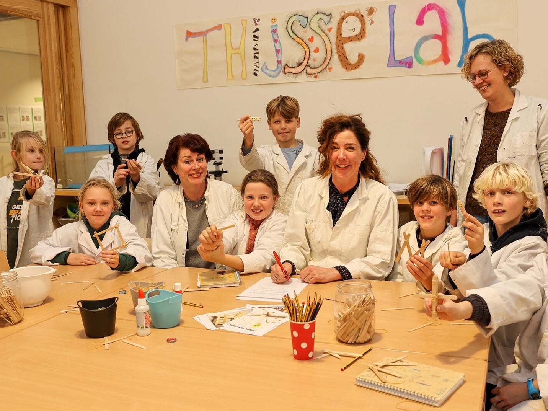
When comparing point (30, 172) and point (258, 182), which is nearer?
point (258, 182)

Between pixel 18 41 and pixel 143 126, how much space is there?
124cm

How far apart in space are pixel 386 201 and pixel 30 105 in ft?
11.7

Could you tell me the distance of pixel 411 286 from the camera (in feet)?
6.93

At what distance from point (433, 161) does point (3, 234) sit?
2.97 meters

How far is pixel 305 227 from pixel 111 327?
113 centimetres

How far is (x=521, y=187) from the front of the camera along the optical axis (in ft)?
6.48

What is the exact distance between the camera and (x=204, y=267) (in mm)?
2920

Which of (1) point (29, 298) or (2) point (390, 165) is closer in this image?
(1) point (29, 298)

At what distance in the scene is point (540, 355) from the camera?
163 centimetres

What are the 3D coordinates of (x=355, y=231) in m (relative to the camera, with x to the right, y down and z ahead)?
(0.39, 0.12, 2.46)

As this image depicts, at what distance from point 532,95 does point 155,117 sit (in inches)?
120

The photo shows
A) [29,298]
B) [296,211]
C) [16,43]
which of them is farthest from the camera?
[16,43]

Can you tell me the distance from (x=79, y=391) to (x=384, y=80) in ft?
10.3

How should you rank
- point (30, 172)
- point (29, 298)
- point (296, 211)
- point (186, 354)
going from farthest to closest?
point (30, 172) > point (296, 211) > point (29, 298) > point (186, 354)

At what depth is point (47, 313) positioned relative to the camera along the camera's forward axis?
194cm

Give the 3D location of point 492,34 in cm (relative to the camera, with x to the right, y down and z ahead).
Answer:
(148, -116, 347)

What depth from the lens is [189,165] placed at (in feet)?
9.34

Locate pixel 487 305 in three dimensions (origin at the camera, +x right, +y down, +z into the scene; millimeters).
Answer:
(619, 289, 1484)

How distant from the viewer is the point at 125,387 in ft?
4.42

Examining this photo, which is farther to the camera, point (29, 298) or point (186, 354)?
point (29, 298)

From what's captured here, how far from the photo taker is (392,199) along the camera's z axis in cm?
248

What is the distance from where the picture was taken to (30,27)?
4.68 m
